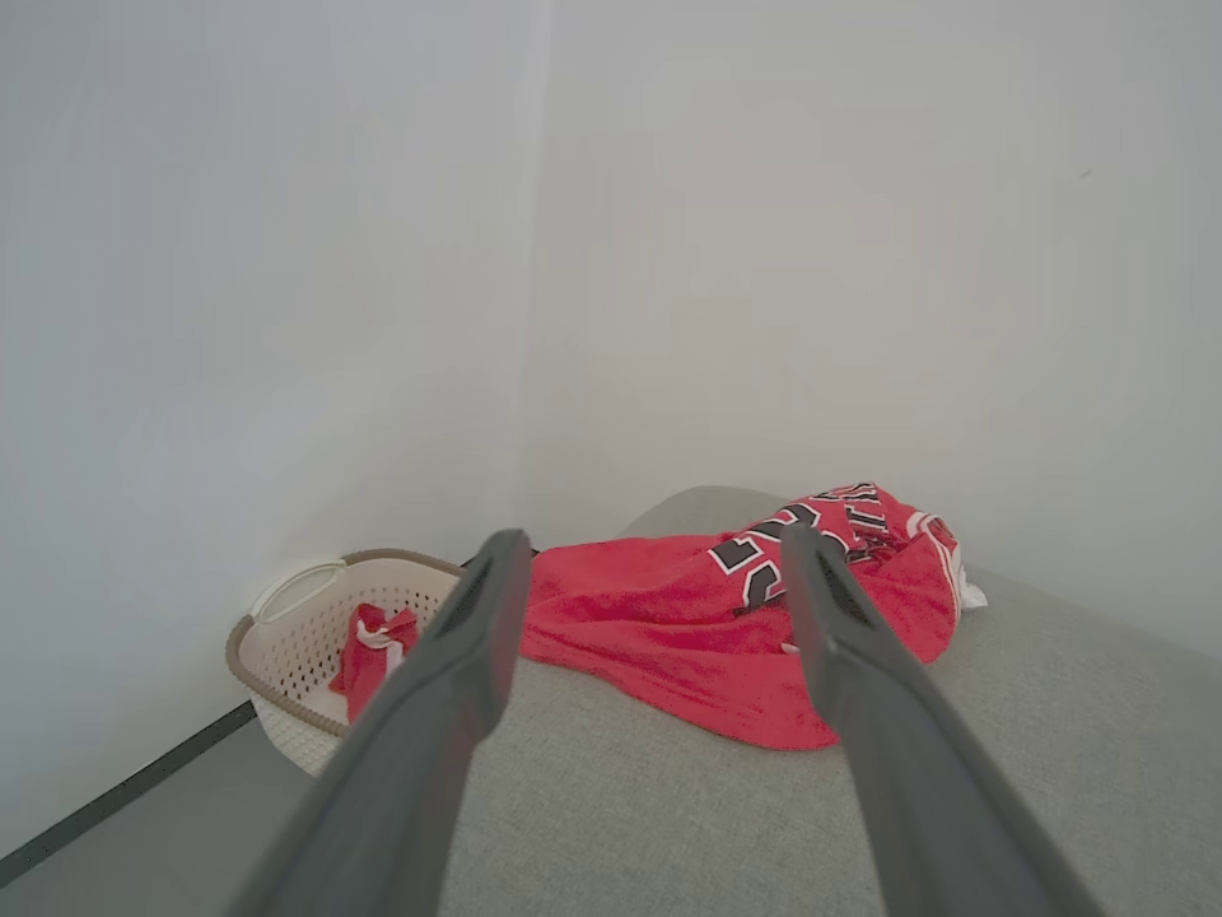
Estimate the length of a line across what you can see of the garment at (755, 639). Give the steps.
True span ≈ 13.1 cm
Endpoints: (733, 533), (778, 748)
Apparent span = √((778 − 733)² + (748 − 533)²) = 220 px
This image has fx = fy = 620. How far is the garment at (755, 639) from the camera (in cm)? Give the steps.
Distance from the camera = focal length × true span ÷ apparent span = 620 × 13.1 ÷ 220 = 36.9 cm
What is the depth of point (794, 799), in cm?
31.5
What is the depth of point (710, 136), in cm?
68.9
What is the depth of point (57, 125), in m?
0.398
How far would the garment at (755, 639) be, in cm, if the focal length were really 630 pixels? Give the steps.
Distance from the camera = focal length × true span ÷ apparent span = 630 × 13.1 ÷ 220 = 37.5 cm
